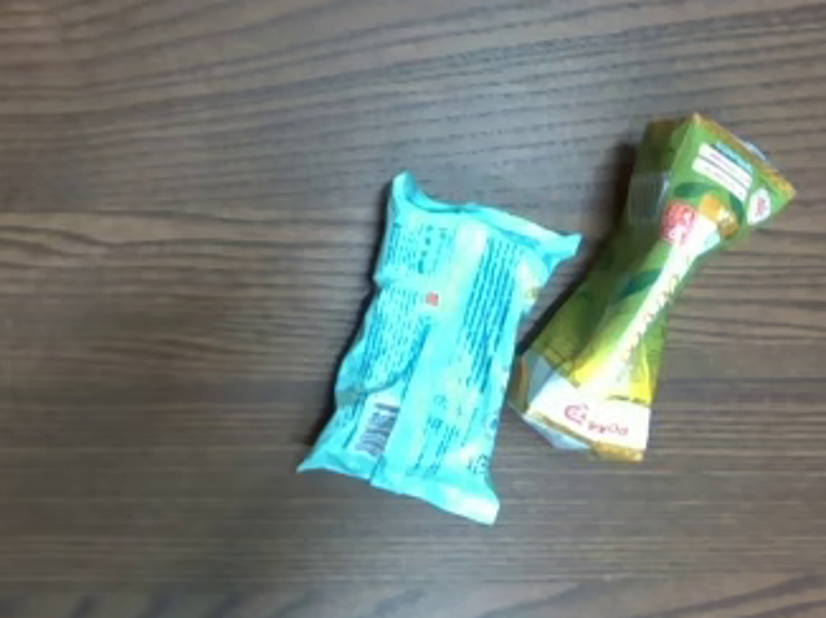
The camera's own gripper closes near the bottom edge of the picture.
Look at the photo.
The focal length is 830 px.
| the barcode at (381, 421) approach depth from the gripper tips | 8.2 inches |
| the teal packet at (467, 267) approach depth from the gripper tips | 9.1 inches |
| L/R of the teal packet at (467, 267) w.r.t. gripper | right |
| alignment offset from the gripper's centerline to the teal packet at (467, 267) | 1.3 inches right, then 2.0 inches down |
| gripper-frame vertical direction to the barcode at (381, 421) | down |
